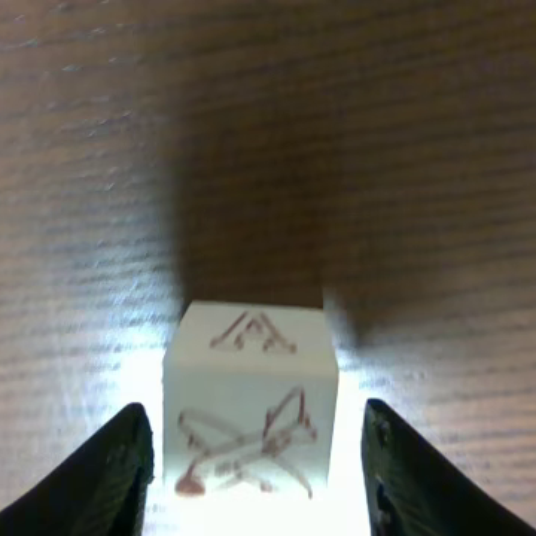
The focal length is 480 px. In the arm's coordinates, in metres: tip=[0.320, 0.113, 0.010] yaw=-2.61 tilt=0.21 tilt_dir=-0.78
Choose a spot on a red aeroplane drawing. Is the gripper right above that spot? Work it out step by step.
Red aeroplane drawing: at (252, 425)
Spot straight below the gripper: (246, 443)
Offset right in the picture ~ 0.002 m
Offset up in the picture ~ 0.009 m
Picture right, in the arm's axes = (cos(yaw), sin(yaw)) = (cos(-2.61), sin(-2.61)) = (-0.862, -0.507)
Picture up, in the arm's axes = (-sin(yaw), cos(yaw)) = (0.507, -0.862)
Move = offset right * picture right + offset up * picture up = 0.002 * (-0.862, -0.507) + 0.009 * (0.507, -0.862) = (0.003, -0.009) m
New position = tip + move = (0.320, 0.113) + (0.003, -0.009) = (0.323, 0.104) m
Distance to move = sqrt(0.003**2 + (-0.009)**2) = 0.009 m
Lined up (within 0.02 m)? 0.009 < 0.02, so yes
